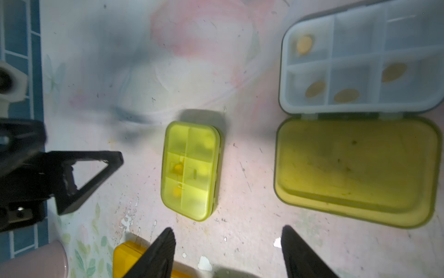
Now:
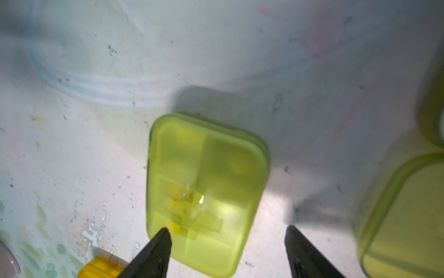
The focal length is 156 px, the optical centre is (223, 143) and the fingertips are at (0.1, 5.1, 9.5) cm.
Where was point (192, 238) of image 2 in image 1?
[183, 189]
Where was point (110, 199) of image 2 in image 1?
[142, 187]
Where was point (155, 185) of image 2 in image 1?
[167, 160]
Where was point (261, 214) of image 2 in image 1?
[224, 176]
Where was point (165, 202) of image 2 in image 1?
[170, 167]
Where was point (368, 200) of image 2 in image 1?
[276, 155]
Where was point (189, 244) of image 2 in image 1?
[182, 195]
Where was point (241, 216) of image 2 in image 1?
[209, 171]
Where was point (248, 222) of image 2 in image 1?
[213, 174]
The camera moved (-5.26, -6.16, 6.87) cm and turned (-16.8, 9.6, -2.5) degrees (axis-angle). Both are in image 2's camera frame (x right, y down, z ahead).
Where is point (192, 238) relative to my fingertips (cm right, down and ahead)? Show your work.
Match in image 1: (183, 189)
Lens distortion: small
Without the rotation = (183, 189) rotated by (16.8, -9.6, 2.5) degrees = (155, 141)
Disparity in y = 141 − 238 = -97 px
Pixels from centre = 141 − 143 = -2 px
Depth = (focal length × move down − pixels from centre × move ahead) ÷ disparity = (156 × (-6.16) − (-2) × 6.87) ÷ (-97) = (-960.96 − (-13.74)) ÷ (-97) = -947.22 ÷ (-97) = 9.8 cm
Right of the camera ≈ -1.9 cm
Down from the camera ≈ 5.5 cm
From the fingertips = (right, down, depth) − fingertips = (-1.9, 5.5, 9.8) − (0.1, 5.1, 9.5) = (-2.0, 0.4, 0.3) cm
Would closing now pinch that exact spot? maybe
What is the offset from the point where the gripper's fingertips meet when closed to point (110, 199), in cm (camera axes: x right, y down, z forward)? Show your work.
Match in image 1: (142, 187)
Lens distortion: small
Without the rotation = (142, 187) rotated by (16.8, -9.6, 2.5) degrees = (108, 138)
Disparity in y = 138 − 199 = -61 px
Pixels from centre = 138 − 143 = -5 px
Depth = (focal length × move down − pixels from centre × move ahead) ÷ disparity = (156 × (-6.16) − (-5) × 6.87) ÷ (-61) = (-960.96 − (-34.35)) ÷ (-61) = -926.61 ÷ (-61) = 15.2 cm
Right of the camera ≈ -11.0 cm
Down from the camera ≈ 5.1 cm
From the fingertips = (right, down, depth) − fingertips = (-11.0, 5.1, 15.2) − (0.1, 5.1, 9.5) = (-11.1, 0.0, 5.7) cm
Would closing now pinch that exact spot? no
